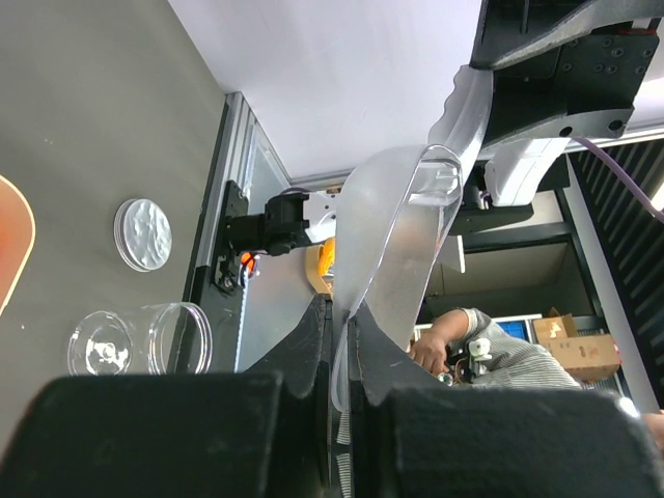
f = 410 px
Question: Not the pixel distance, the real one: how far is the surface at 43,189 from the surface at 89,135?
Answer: 8.9cm.

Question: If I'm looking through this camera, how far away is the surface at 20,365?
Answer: 32.3cm.

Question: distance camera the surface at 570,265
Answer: 405.4cm.

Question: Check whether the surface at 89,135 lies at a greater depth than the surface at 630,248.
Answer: Nope.

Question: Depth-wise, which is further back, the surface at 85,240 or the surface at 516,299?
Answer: The surface at 516,299.

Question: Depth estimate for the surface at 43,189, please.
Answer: 36.2cm.

